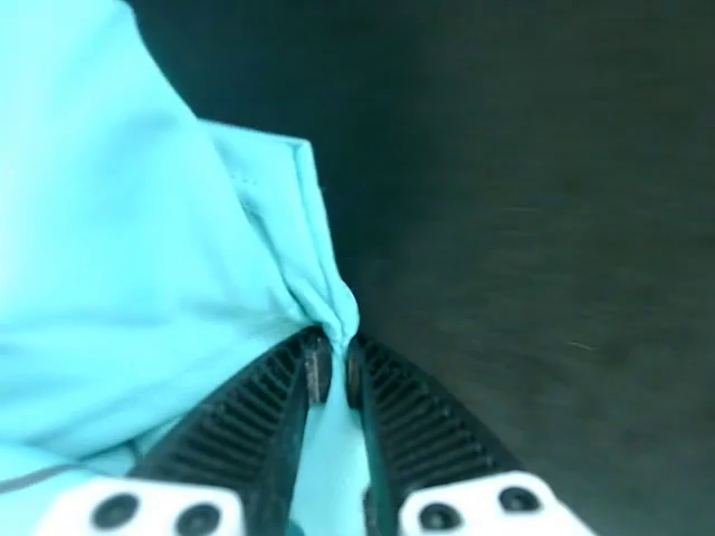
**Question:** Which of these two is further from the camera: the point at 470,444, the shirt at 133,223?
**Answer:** the shirt at 133,223

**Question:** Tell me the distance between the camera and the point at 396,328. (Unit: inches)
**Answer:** 5.9 inches

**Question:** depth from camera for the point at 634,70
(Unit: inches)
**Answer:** 5.3 inches

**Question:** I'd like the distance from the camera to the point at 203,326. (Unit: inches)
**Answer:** 5.7 inches

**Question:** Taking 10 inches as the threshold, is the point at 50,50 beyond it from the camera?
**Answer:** no

